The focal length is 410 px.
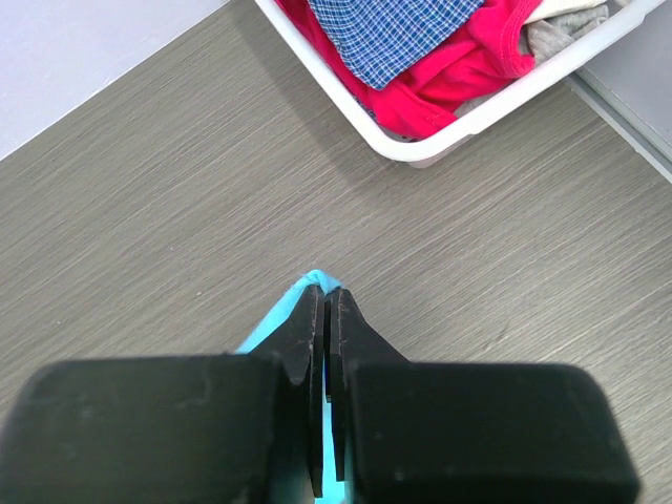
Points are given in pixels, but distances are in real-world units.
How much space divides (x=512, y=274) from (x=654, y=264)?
10.9 centimetres

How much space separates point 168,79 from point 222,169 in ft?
0.530

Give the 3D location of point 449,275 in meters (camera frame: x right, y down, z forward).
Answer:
(0.100, 0.021, 0.365)

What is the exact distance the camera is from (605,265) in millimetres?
338

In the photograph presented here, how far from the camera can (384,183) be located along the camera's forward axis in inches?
15.91

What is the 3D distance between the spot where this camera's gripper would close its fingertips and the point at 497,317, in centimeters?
24.3

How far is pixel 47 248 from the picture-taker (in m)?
0.484

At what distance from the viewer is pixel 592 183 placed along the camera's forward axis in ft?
1.176

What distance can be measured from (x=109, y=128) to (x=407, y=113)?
1.267ft

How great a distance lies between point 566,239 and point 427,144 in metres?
0.160

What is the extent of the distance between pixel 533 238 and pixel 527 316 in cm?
6.8

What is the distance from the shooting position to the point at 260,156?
1.466 ft

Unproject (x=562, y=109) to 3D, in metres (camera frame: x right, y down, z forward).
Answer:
(0.212, -0.134, 0.384)

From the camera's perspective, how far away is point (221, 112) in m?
0.477

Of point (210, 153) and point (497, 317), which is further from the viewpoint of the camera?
point (210, 153)

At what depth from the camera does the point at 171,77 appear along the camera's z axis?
512mm

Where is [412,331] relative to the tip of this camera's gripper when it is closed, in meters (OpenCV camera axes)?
(0.068, 0.052, 0.210)

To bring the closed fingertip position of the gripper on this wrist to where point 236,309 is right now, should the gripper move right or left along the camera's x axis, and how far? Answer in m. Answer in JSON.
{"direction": "left", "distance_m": 0.096}

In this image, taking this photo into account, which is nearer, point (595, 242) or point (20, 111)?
point (595, 242)

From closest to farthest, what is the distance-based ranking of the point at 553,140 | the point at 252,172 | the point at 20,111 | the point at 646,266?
1. the point at 646,266
2. the point at 553,140
3. the point at 252,172
4. the point at 20,111

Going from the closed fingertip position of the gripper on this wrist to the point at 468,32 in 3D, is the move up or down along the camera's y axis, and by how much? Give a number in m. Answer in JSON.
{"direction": "up", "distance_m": 0.181}

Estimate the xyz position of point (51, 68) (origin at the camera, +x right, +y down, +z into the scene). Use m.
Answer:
(-0.340, -0.217, 0.483)

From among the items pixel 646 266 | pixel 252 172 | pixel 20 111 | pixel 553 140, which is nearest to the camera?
pixel 646 266

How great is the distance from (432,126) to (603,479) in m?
0.348

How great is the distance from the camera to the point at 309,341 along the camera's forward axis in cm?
9.5

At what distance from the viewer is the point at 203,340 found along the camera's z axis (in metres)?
0.404

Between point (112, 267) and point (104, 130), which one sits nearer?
point (112, 267)
